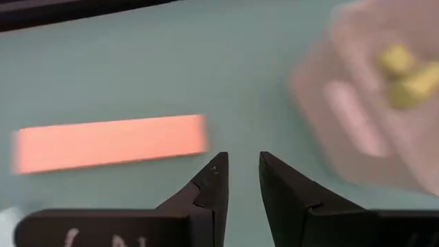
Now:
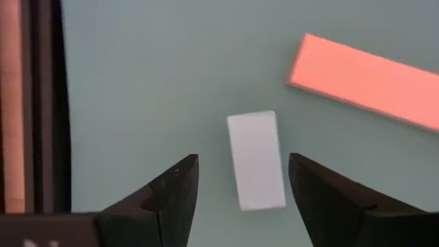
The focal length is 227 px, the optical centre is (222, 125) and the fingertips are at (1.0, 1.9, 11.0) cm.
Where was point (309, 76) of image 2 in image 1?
[40, 160]
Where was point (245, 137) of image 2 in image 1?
out of view
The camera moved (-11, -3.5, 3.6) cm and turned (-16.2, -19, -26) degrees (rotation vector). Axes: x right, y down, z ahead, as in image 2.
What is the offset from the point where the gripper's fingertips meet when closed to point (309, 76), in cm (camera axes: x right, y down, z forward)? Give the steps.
In image 1: (40, 160)
Lens distortion: small
With the camera's turn undone = (40, 160) rotated by (16.2, 19, 26) degrees = (150, 40)
Disparity in x = 150 - 309 = -159 px
Pixels from centre = 150 - 222 = -72 px
Depth = (focal length × move right - pixels from centre × move ahead) / disparity = (227 × (-11) - (-72) × 3.6) / (-159) = (-2497 - (-259.2)) / (-159) = -2237.8 / (-159) = 14.1 cm
Right of the camera = (x - centre x) × depth / focal length = (309 - 222) × 14.1 / 227 = 5.4 cm
Down from the camera = (y - centre y) × depth / focal length = (76 - 125) × 14.1 / 227 = -3.0 cm
Offset = (right, down, depth) - fingertips = (5.4, -3.0, 14.1) - (1.0, 1.9, 11.0) = (4.4, -4.9, 3.1) cm
If I closed now, would that point be between the fingertips? no
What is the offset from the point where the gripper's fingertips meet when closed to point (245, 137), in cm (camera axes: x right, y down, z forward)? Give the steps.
In image 1: out of view, so can't triangulate
Depth by eye ≈ 13.7 cm
Right of the camera = (x - centre x) × depth / focal length = (245 - 222) × 13.7 / 227 = 1.4 cm
Down from the camera = (y - centre y) × depth / focal length = (137 - 125) × 13.7 / 227 = 0.7 cm
Offset = (right, down, depth) - fingertips = (1.4, 0.7, 13.7) - (1.0, 1.9, 11.0) = (0.4, -1.2, 2.7) cm
If I closed now, would that point be between the fingertips? no
